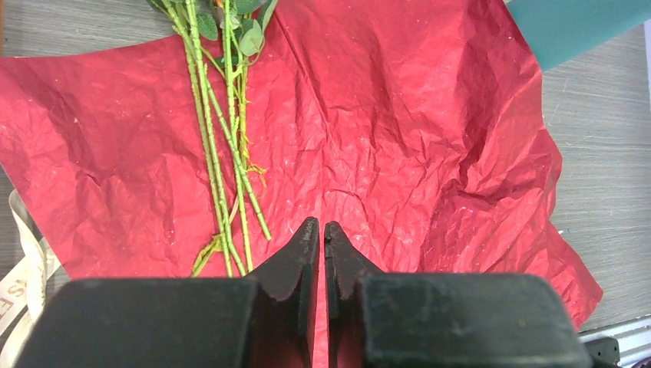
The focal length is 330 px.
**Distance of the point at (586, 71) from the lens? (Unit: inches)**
21.5 inches.

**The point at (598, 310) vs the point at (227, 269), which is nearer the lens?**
The point at (227, 269).

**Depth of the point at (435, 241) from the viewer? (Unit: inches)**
15.7 inches.

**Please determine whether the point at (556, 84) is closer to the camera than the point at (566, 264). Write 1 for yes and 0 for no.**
0

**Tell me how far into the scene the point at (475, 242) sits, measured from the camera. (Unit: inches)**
15.2 inches.

